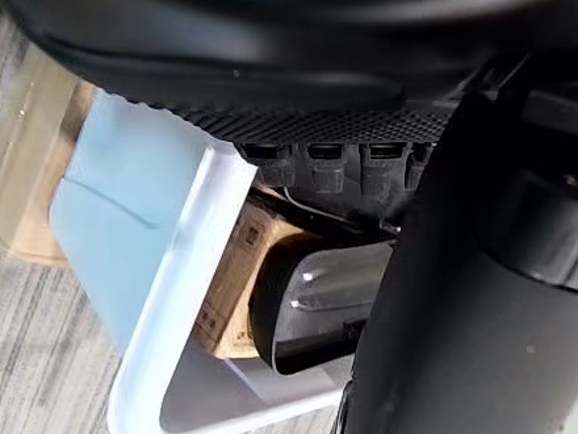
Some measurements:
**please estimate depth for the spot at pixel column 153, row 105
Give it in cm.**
7.6

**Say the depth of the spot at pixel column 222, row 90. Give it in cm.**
6.5

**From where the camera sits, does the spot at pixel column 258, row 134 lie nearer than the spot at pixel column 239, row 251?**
Yes

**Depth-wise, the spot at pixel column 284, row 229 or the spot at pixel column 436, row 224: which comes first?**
spot at pixel column 436, row 224

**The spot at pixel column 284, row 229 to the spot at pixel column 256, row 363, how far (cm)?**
14.6

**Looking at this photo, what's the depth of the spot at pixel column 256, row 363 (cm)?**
41.8

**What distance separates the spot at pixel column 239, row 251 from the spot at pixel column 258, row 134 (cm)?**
30.2

